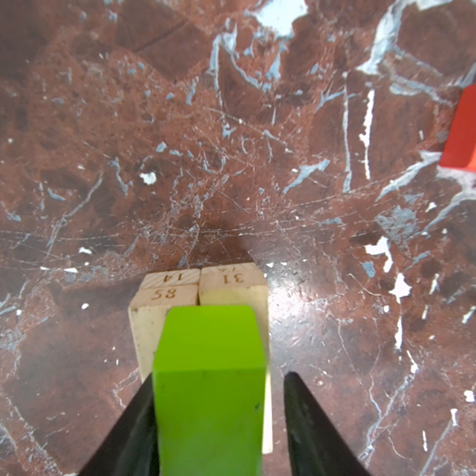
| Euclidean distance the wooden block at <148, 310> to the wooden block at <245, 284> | 4cm. |
